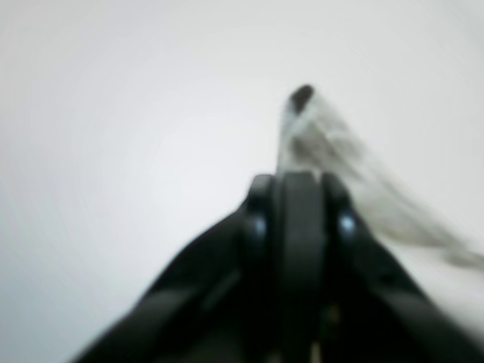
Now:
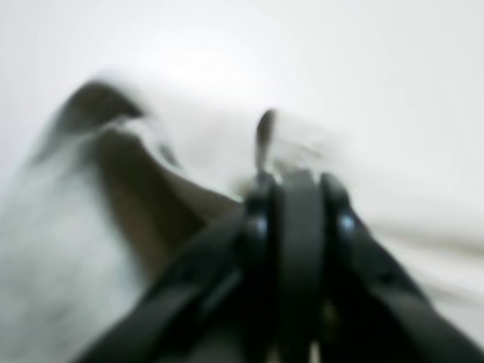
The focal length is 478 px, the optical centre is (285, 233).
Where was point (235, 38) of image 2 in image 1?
hidden
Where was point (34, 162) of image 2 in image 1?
out of view
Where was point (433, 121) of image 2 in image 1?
out of view
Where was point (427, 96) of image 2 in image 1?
hidden
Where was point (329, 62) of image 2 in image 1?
hidden
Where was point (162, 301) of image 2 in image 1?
on the gripper
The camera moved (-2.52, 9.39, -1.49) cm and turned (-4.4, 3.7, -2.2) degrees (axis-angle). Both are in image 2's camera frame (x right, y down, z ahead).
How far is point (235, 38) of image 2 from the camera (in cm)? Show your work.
Same point in image 1: hidden, so can't triangulate
Estimated depth ≈ 20.0 cm
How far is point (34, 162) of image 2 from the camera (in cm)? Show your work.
Same point in image 1: out of view, so can't triangulate
Estimated depth ≈ 16.2 cm
